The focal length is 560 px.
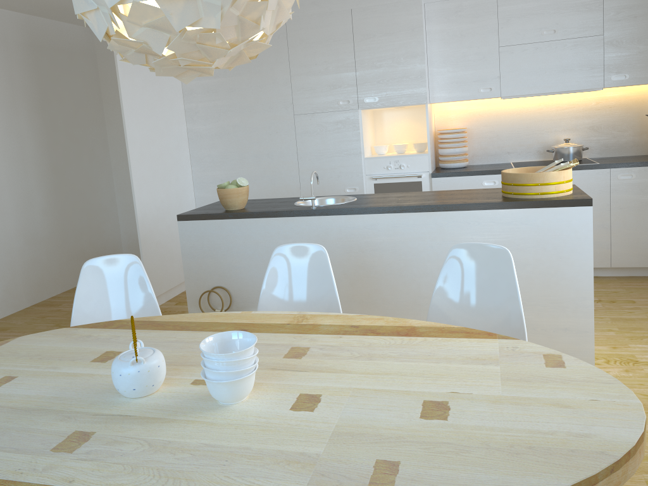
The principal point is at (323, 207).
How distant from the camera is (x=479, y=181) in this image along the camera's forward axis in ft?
15.6

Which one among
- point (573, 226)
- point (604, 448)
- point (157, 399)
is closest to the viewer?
point (604, 448)

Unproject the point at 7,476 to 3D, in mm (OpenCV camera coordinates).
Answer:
(-691, 587, 1224)

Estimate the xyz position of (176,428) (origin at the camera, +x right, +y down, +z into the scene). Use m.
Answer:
(-0.36, 0.54, 1.37)

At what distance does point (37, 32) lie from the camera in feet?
17.8

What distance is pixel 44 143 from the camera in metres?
5.46

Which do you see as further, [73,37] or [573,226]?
[73,37]

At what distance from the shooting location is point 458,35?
4790 mm

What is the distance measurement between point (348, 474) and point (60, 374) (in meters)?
1.07

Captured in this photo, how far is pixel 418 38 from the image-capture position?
4.69 m

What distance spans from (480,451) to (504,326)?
1.10 meters

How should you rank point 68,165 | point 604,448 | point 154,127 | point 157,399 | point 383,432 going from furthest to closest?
1. point 68,165
2. point 154,127
3. point 157,399
4. point 383,432
5. point 604,448

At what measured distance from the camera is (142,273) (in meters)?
2.69

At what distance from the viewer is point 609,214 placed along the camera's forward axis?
14.8ft

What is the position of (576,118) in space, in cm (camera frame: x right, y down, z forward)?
(226, -79, 500)

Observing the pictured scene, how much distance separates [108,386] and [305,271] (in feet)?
3.67

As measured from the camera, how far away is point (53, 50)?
5.62m

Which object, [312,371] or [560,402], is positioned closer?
[560,402]

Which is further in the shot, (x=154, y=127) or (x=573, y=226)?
(x=154, y=127)

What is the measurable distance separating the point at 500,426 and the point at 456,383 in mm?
227

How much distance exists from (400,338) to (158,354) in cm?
75

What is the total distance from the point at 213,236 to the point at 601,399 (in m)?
2.55

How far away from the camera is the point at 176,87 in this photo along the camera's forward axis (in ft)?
17.2
